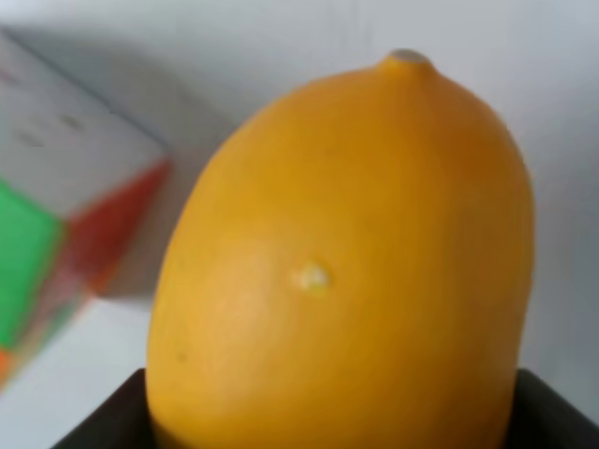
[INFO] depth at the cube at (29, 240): 11 centimetres
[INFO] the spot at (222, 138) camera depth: 16 centimetres
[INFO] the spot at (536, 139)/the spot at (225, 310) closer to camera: The spot at (225, 310)
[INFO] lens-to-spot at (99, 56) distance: 15 centimetres
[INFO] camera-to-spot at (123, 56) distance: 15 centimetres
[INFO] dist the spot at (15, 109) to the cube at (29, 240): 3 centimetres
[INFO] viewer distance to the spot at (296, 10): 14 centimetres
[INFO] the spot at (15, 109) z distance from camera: 13 centimetres
